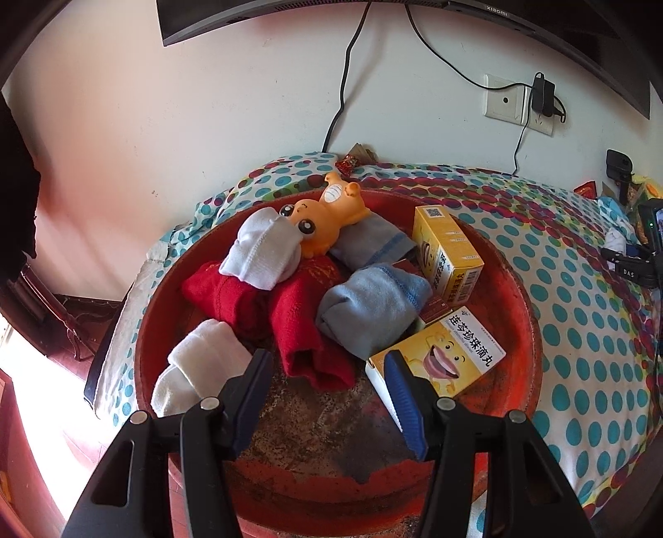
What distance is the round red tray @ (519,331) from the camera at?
15.2 centimetres
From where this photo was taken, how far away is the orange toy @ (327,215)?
19.9 centimetres
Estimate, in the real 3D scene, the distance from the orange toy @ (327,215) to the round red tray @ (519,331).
18.0 centimetres
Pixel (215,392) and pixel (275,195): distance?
26.3 centimetres
